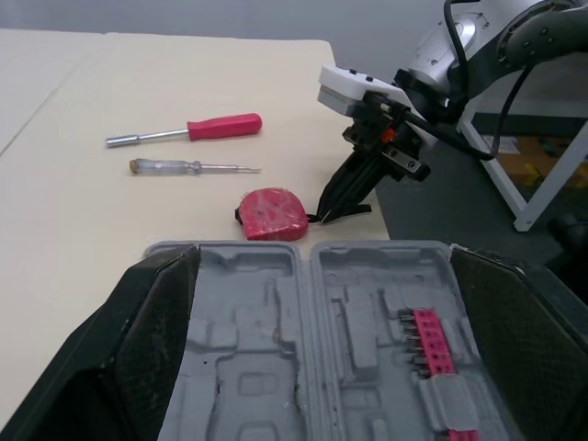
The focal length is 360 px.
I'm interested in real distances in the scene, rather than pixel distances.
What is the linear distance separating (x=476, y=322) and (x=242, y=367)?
0.18 m

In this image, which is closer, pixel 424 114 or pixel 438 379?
pixel 438 379

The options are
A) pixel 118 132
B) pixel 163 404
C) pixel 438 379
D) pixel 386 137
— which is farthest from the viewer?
pixel 118 132

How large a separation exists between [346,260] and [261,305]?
7.6 cm

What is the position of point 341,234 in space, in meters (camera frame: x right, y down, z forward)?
(0.040, 0.012, 0.325)

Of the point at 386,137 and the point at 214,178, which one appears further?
the point at 214,178

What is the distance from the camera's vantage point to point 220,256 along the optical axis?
0.28 meters

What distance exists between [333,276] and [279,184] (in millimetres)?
127

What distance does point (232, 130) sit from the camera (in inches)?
16.06

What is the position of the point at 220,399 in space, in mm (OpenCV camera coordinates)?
(-46, 106, 216)

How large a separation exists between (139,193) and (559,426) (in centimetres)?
35.0

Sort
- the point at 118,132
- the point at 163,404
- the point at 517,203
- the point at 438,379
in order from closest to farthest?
the point at 163,404 → the point at 438,379 → the point at 118,132 → the point at 517,203

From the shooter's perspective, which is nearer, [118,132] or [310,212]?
[310,212]

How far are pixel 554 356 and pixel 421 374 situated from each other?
0.613 ft

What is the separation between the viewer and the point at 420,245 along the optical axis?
28.8 cm

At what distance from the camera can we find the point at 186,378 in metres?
0.22

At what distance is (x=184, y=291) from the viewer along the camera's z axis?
0.279 ft

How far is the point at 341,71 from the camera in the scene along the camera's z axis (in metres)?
0.26

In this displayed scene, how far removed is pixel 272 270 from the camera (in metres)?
0.28

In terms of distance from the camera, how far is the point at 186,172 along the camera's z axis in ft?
1.21

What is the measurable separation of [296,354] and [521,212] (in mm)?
1327

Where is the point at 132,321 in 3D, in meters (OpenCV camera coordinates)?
(-0.028, 0.017, 0.061)

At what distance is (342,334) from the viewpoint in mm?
250
